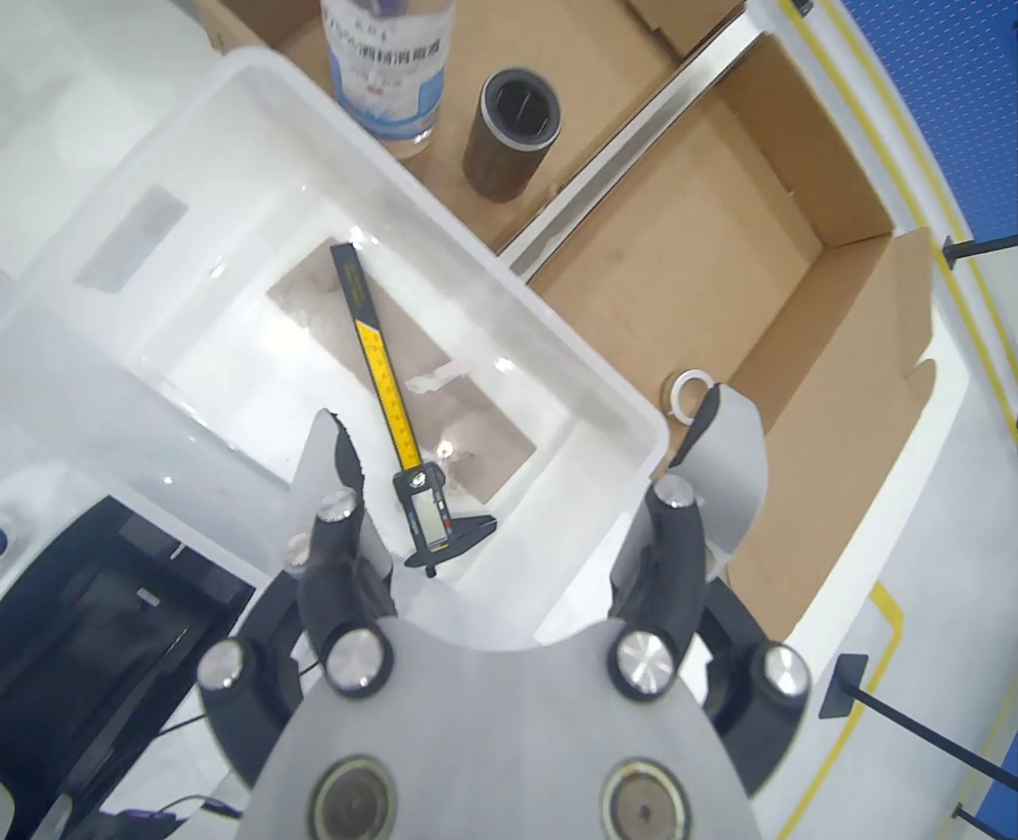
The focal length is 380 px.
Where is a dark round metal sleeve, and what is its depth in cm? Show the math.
Location: (518, 121)
Opposite edges: (473, 125), (550, 146)
Apparent size = √((550 - 473)² + (146 - 125)²) = 80 px
True size ≈ 4.7 cm
Depth = focal length × true size / apparent size = 380 × 4.7 / 80 = 22.3 cm
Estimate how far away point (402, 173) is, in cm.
17.6
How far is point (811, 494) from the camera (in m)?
0.366
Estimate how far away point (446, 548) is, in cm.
27.7
